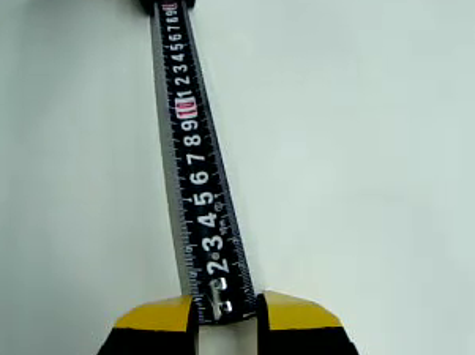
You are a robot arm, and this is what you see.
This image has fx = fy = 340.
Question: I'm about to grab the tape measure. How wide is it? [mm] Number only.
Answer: 23

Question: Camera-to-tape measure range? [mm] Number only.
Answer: 130

